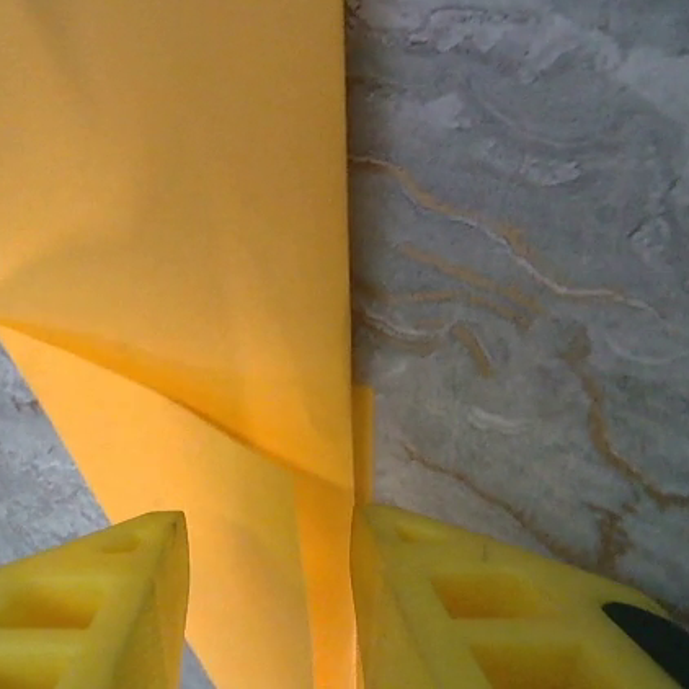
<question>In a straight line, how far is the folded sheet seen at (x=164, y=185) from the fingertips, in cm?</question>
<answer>6.5</answer>
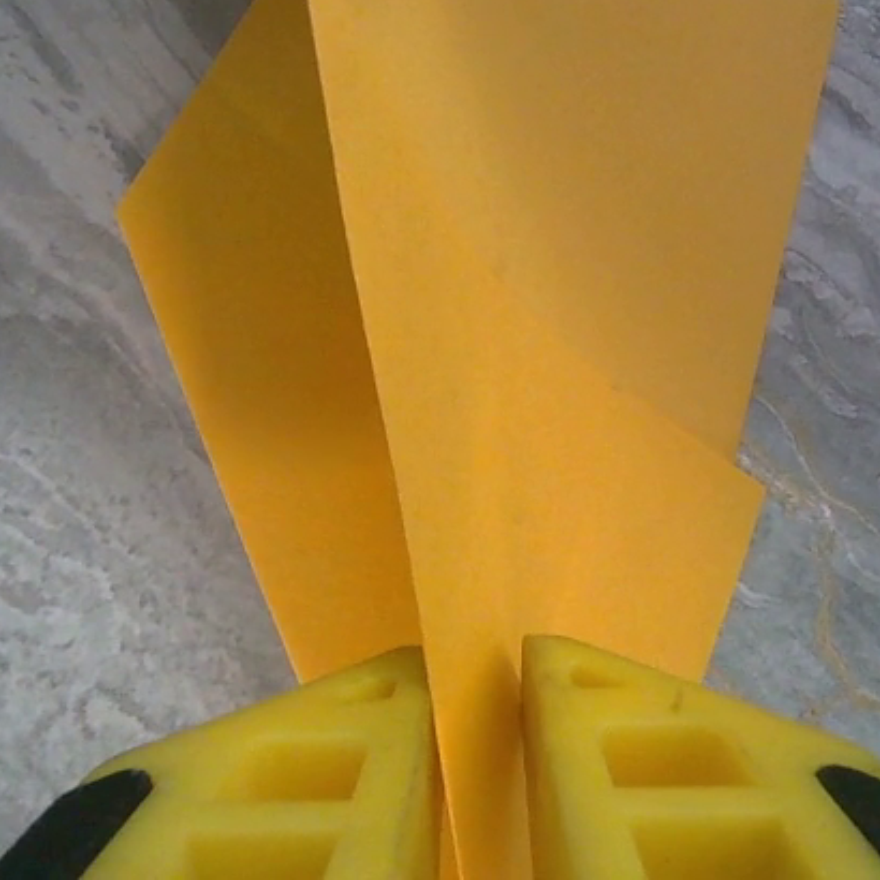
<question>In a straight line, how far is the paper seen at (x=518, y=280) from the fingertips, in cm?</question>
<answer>5.3</answer>
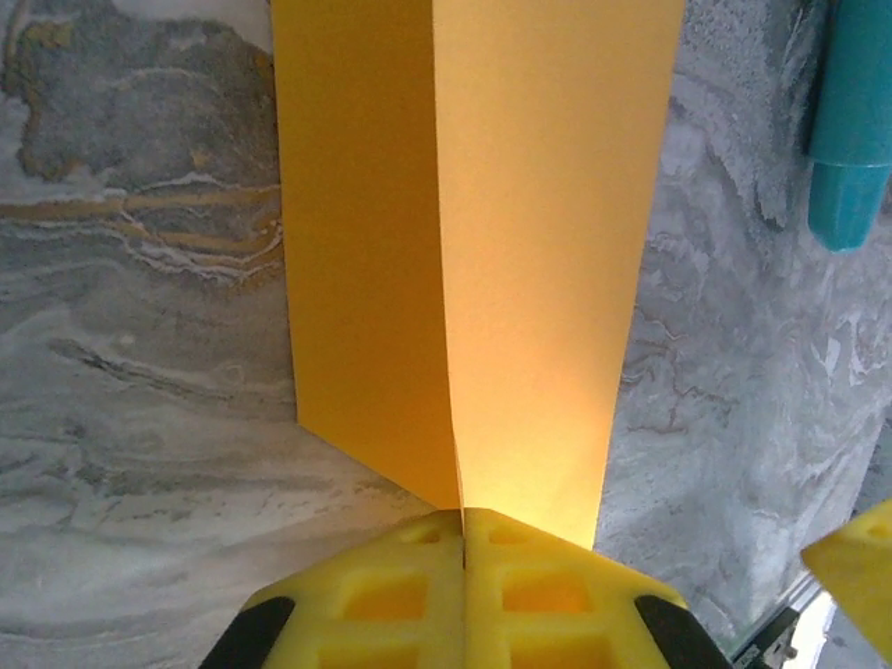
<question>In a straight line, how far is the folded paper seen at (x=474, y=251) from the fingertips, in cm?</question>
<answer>5.2</answer>
